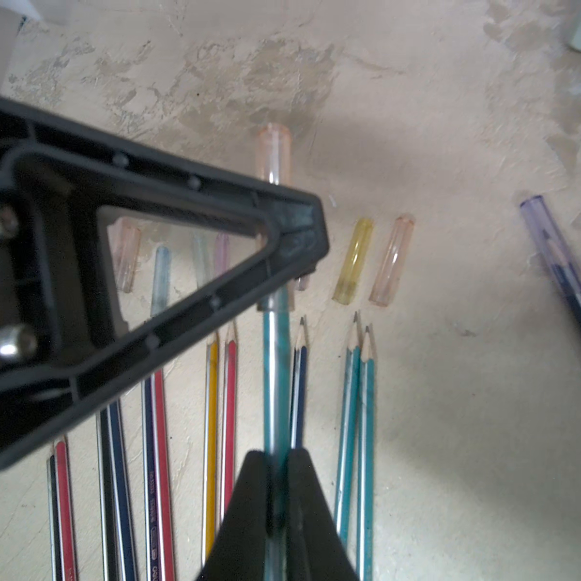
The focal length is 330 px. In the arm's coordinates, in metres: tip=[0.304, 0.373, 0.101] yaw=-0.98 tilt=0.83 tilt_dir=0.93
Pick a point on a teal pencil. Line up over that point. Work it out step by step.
Teal pencil: at (273, 383)
Going straight down, the gripper lands at: (333, 441)
Gap right in the image: about -0.002 m
Gap up in the image: about 0.024 m
Image right, in the arm's axes = (cos(yaw), sin(yaw)) = (cos(-0.98), sin(-0.98)) = (0.557, -0.830)
Image up, in the arm's axes = (-sin(yaw), cos(yaw)) = (0.830, 0.557)
Move = gap right * image right + gap up * image up = -0.002 * (0.557, -0.830) + 0.024 * (0.830, 0.557) = (0.019, 0.015) m
Target = tip + move = (0.304, 0.373) + (0.019, 0.015) = (0.323, 0.388) m
Distance to move = sqrt(0.019^2 + 0.015^2) = 0.024 m
Already lined up (within 0.02 m)? 0.024 >= 0.02, so no
